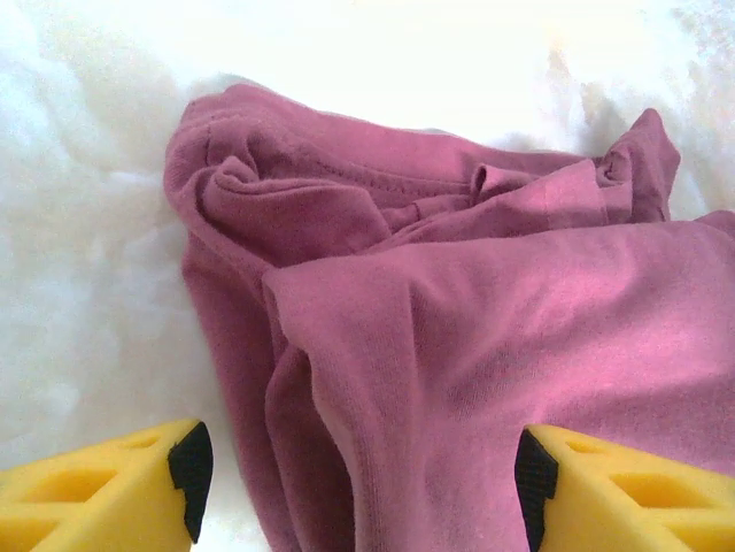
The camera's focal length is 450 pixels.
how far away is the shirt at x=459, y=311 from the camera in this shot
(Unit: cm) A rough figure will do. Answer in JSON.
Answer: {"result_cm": 11}
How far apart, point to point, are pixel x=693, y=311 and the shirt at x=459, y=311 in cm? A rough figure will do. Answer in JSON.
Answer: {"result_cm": 8}
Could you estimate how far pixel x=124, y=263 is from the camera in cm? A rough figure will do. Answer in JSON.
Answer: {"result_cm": 11}
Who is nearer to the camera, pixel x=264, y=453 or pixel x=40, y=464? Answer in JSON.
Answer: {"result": "pixel x=40, y=464"}
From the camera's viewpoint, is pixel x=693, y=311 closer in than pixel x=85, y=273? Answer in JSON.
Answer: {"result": false}
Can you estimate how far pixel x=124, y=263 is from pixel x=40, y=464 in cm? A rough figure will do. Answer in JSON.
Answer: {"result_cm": 5}
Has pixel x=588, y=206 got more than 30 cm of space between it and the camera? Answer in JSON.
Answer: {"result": false}
